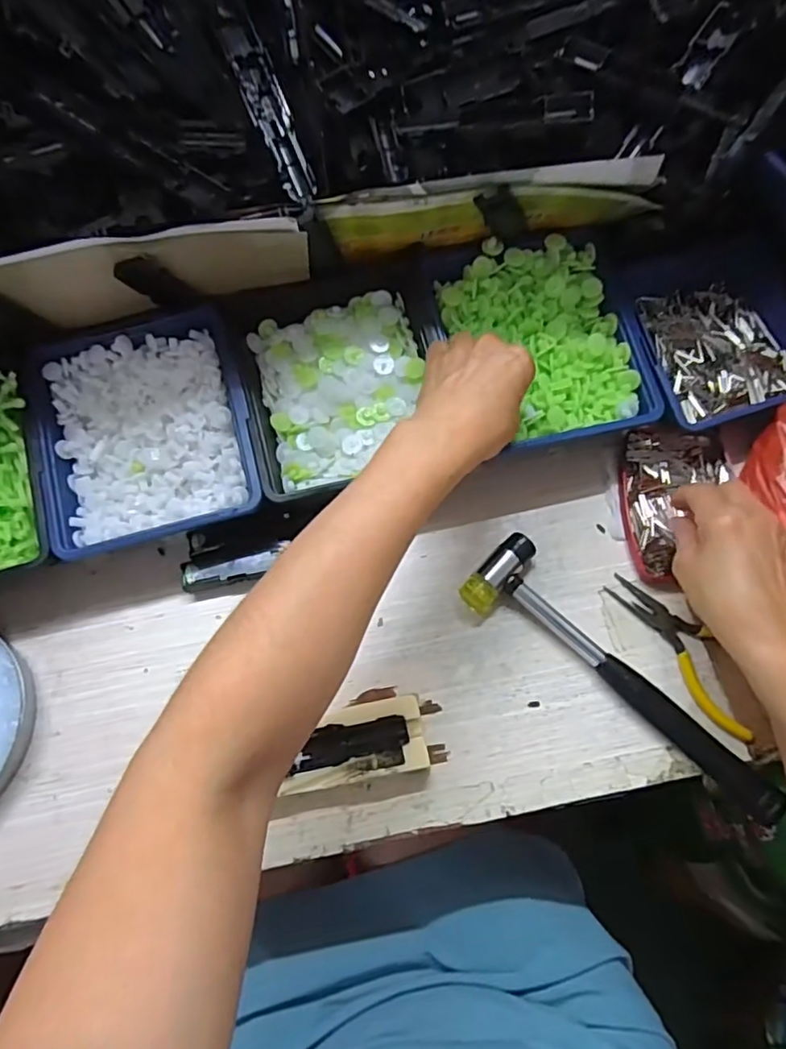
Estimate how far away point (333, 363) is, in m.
0.41
